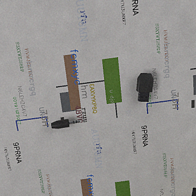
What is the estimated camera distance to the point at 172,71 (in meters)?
0.345

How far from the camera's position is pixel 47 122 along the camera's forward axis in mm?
342

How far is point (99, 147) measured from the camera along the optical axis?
358mm

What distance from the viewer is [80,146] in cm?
35.5

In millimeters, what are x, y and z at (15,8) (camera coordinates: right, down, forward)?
(-91, -98, 308)

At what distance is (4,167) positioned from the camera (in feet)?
1.149

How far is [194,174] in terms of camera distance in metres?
0.381

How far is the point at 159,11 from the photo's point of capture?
32.6 centimetres

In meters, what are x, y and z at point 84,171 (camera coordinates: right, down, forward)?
(-0.017, 0.093, 0.363)

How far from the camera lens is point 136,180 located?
0.374 metres

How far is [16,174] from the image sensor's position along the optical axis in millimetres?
354
